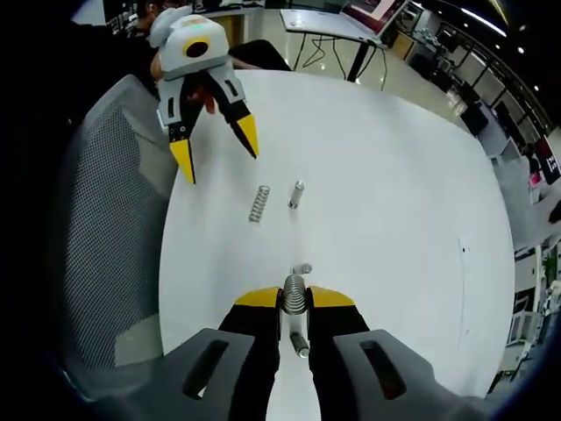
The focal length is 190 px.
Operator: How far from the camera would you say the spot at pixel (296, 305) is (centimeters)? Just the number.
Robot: 10.5
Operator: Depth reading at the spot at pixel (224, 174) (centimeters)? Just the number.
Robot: 27.1
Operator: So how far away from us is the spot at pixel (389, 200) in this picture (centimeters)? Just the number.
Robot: 28.7
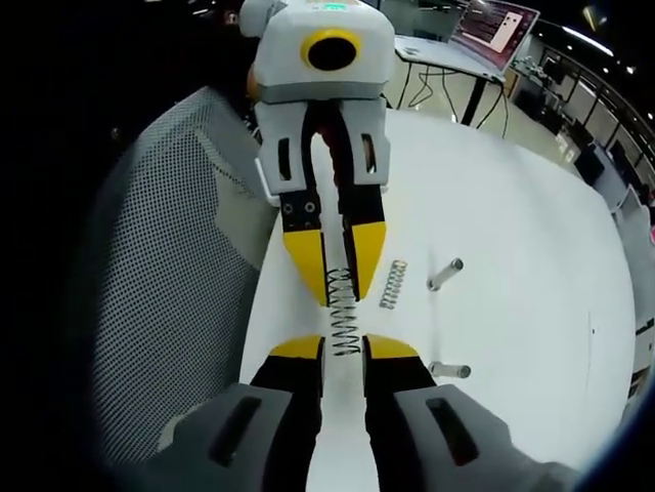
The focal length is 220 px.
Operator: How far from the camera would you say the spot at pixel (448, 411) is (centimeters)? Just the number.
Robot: 4.1
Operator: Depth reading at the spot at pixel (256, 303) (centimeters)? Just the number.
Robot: 21.6
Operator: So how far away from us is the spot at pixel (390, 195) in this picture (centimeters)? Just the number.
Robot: 28.2
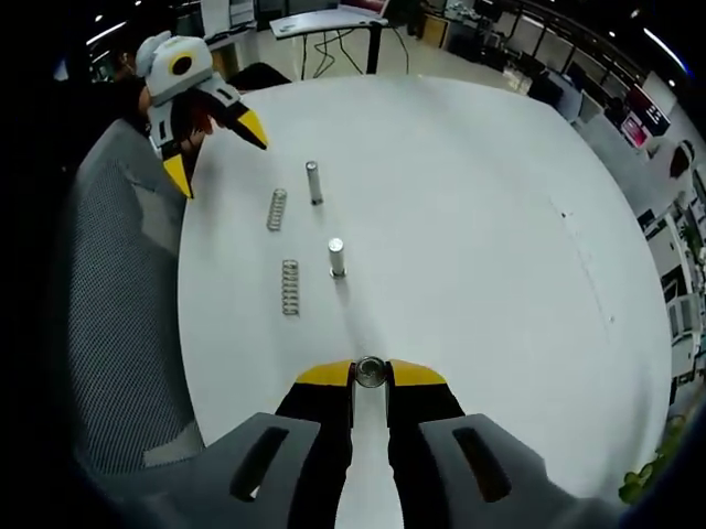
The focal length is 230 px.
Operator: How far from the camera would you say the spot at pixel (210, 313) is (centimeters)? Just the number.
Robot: 20.5
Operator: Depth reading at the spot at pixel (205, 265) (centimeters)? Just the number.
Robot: 22.7
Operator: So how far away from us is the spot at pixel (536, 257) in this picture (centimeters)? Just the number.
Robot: 25.2
